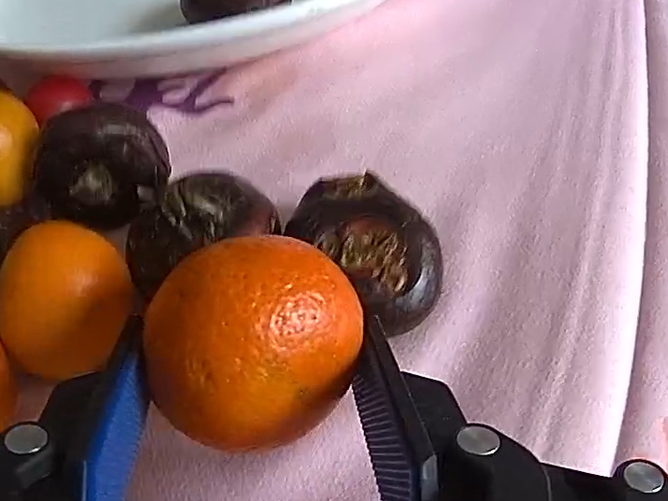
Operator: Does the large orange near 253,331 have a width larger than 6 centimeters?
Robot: No
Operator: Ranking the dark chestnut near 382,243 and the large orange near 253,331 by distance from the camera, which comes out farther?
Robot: It's the dark chestnut.
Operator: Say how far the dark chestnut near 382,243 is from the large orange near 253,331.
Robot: About 2.1 inches.
